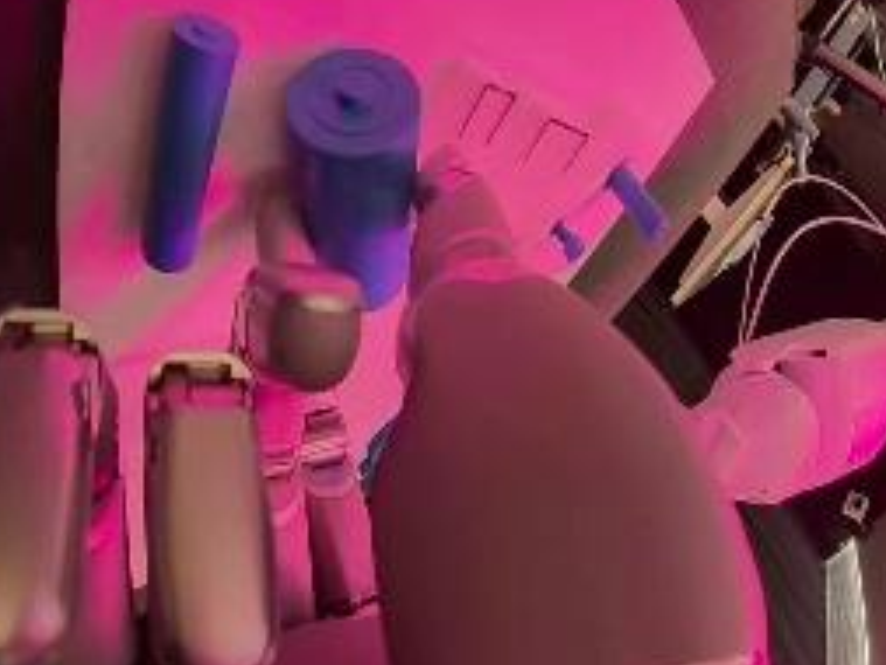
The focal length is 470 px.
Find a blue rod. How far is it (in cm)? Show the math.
Position in the image: (183, 141)
Edge pixels: (169, 272), (206, 19)
Apparent span = √((206 − 169)² + (272 − 19)²) = 256 px
Real span ≈ 4.9 cm
Depth = focal length × real span ÷ apparent span = 470 × 4.9 ÷ 256 = 9.0 cm
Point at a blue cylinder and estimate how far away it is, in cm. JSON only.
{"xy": [358, 162], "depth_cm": 11.0}
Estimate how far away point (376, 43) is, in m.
0.117
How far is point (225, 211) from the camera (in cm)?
12.7
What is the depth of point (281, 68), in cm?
10.7
